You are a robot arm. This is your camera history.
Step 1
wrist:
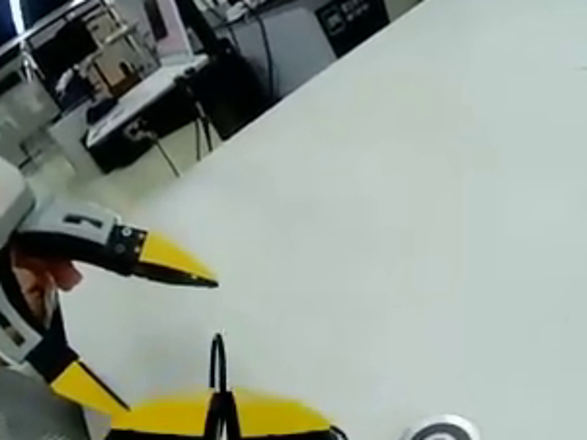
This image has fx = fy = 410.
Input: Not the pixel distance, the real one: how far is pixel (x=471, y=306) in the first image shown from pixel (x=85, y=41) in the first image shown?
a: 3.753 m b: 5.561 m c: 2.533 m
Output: a
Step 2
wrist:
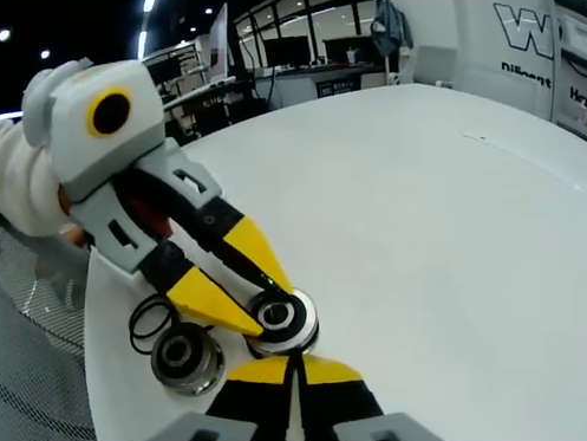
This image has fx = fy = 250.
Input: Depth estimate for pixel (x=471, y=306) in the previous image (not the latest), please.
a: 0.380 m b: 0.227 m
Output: b
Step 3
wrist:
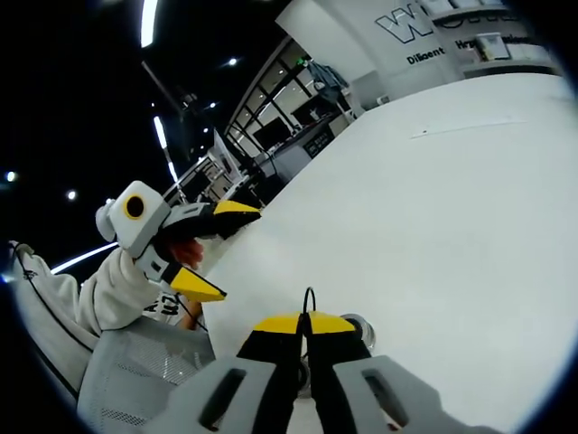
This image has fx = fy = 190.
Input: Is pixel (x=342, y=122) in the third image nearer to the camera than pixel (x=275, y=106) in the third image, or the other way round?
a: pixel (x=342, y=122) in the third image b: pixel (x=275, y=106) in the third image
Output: a
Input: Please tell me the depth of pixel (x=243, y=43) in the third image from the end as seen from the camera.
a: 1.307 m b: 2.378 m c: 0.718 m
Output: b
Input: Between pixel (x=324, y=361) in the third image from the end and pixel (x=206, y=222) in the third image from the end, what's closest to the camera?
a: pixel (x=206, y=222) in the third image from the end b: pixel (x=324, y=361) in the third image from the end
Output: b
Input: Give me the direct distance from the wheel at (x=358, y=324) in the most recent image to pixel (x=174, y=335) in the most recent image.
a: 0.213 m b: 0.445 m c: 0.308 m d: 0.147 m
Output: c
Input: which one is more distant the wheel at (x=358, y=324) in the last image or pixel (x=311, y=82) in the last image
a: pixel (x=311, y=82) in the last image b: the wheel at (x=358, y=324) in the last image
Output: a
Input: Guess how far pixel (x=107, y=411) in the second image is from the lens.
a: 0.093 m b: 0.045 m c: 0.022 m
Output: a
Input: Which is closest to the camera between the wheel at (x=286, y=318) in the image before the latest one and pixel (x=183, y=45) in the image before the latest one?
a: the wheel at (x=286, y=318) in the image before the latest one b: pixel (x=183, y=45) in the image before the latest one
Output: a
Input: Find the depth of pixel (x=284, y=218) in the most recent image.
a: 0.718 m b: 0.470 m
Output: b
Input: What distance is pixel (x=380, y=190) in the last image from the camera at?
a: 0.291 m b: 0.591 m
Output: a
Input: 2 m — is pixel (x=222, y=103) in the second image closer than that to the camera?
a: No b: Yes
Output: a
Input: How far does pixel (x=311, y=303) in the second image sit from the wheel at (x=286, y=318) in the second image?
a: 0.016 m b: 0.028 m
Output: a
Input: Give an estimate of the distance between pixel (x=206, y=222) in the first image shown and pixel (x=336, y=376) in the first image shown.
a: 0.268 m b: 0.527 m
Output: a
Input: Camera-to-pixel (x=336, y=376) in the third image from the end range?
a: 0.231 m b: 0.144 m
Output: a
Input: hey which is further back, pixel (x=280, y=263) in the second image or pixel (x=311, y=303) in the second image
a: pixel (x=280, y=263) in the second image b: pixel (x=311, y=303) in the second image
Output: a
